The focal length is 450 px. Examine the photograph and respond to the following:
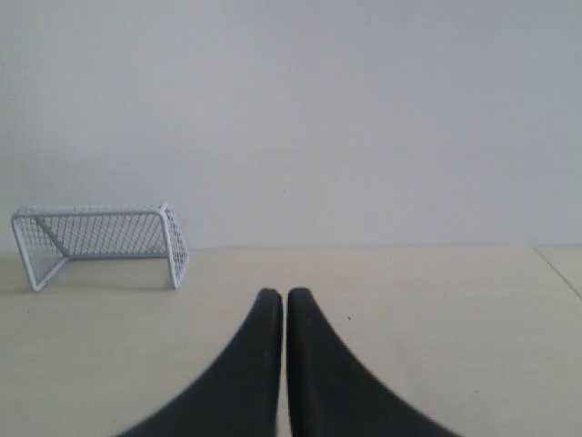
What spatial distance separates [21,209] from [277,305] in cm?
59.7

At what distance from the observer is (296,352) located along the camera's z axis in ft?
0.281

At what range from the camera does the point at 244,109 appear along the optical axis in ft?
2.026

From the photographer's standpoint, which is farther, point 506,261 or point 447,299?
point 506,261

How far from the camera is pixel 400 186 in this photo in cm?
66.3

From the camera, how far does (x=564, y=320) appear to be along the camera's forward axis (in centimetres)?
54.7

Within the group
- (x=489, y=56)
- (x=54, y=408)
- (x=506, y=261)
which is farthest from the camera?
(x=506, y=261)

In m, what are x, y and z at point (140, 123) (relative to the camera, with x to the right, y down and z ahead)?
(-0.208, -0.106, 0.629)

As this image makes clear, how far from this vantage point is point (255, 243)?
71.3cm

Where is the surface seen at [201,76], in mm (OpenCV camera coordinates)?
(-118, -164, 599)

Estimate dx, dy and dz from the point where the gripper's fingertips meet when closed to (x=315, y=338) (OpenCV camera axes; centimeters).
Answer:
(0.6, -0.4, -3.1)

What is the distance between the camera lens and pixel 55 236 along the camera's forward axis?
26.69 inches

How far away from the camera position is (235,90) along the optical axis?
23.86 inches

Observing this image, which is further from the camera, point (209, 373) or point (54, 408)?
point (54, 408)

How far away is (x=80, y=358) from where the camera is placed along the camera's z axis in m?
0.512

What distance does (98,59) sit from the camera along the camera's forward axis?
0.592m

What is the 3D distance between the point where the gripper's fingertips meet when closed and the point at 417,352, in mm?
431

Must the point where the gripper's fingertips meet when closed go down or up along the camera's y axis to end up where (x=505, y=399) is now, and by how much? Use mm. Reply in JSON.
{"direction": "down", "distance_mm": 164}

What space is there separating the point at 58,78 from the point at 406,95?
1.527ft

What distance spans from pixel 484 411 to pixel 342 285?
0.778ft

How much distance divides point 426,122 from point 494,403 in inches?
13.94

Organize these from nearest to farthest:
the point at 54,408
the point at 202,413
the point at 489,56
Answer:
1. the point at 202,413
2. the point at 54,408
3. the point at 489,56

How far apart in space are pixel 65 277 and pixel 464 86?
0.625 meters

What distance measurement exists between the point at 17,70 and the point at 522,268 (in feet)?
2.460

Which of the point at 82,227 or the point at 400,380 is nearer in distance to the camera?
the point at 400,380

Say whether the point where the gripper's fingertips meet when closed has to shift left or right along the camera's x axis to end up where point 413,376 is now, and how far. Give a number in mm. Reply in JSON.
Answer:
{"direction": "right", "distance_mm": 129}

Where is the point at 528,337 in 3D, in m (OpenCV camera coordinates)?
(0.275, 0.158, 0.521)
